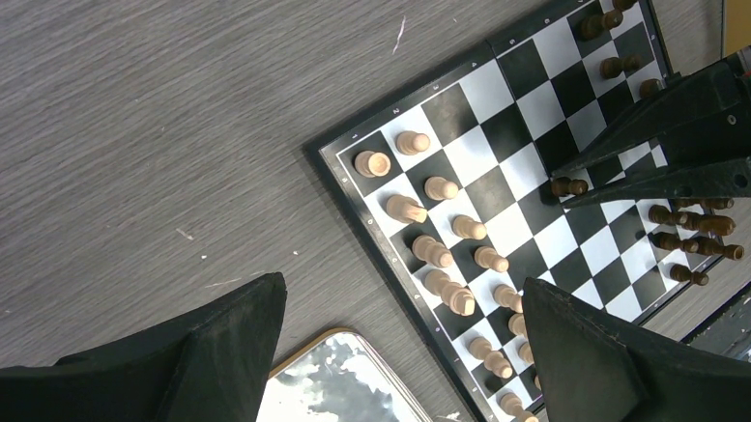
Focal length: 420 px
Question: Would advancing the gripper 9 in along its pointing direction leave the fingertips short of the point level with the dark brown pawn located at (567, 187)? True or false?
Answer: False.

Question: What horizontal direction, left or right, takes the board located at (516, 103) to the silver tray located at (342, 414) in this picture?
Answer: left

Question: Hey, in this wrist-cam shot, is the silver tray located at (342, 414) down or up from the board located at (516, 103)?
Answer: down

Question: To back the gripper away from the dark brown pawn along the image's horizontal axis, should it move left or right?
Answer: left

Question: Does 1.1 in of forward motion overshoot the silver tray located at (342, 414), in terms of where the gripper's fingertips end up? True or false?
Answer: True.

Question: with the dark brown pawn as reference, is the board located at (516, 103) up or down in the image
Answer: up

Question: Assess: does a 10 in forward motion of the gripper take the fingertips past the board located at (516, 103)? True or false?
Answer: True.

